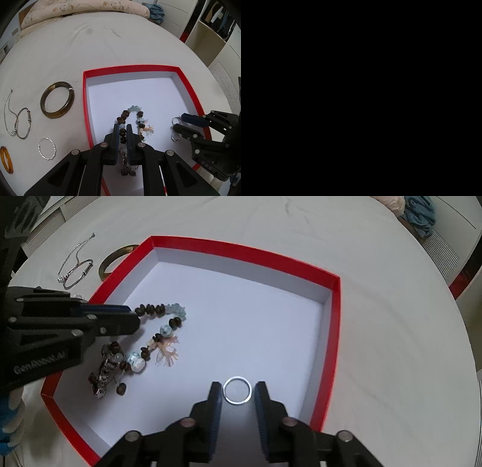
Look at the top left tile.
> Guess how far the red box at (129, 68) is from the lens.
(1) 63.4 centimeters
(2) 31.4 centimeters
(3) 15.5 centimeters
3
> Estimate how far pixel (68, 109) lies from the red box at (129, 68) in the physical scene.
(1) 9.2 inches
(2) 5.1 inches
2
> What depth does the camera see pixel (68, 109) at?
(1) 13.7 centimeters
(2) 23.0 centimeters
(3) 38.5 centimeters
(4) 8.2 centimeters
1
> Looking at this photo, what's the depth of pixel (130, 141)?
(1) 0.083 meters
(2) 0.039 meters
1
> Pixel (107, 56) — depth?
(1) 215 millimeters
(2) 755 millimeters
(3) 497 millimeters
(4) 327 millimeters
1
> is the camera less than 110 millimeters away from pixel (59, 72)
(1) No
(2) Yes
1
